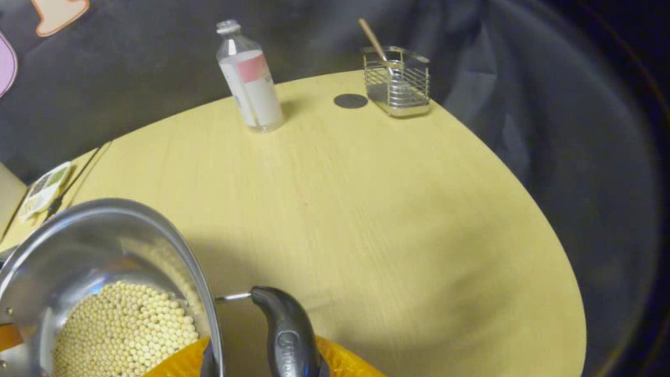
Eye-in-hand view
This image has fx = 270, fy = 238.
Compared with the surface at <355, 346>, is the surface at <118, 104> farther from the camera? Yes.
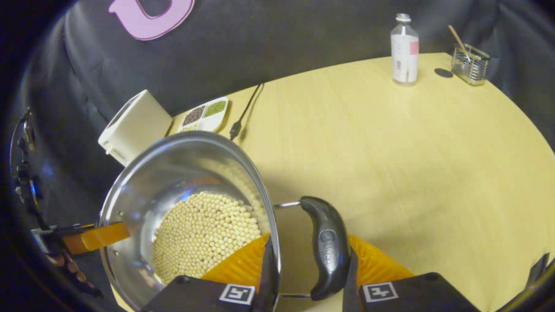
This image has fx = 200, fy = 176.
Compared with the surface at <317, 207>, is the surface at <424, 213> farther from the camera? Yes.
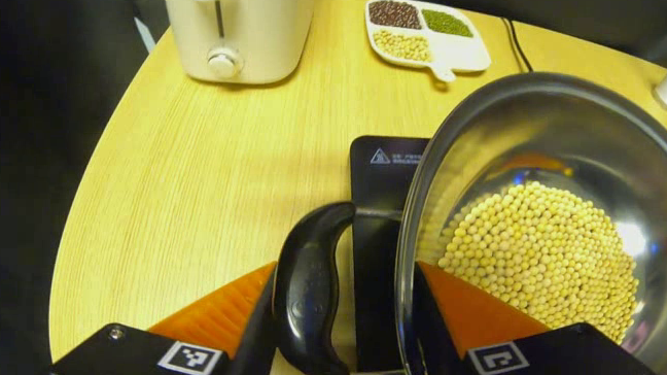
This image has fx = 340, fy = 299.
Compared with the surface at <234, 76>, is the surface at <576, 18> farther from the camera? Yes.
